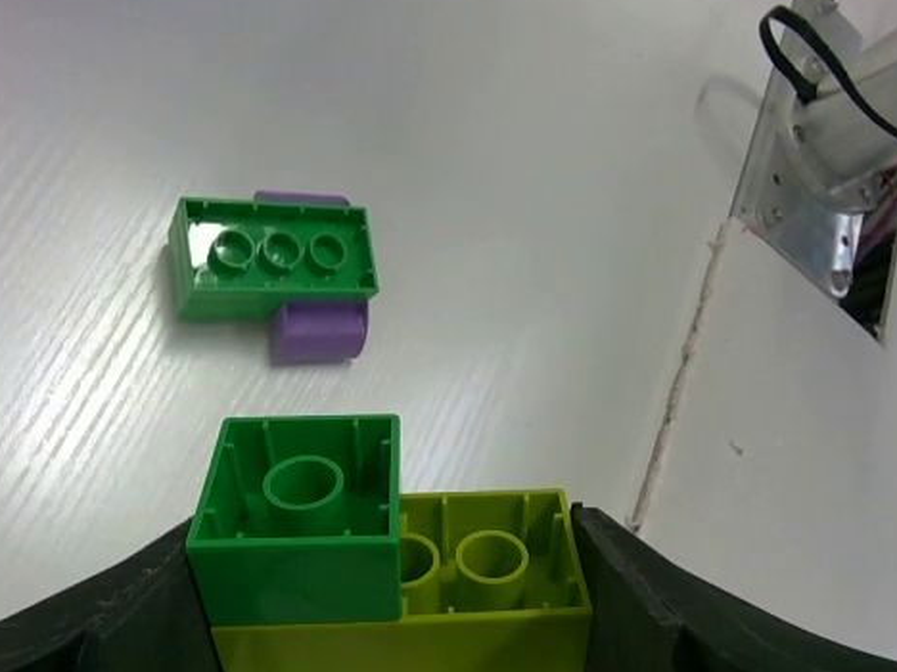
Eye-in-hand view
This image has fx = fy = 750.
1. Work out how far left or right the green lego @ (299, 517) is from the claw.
left by 1.6 centimeters
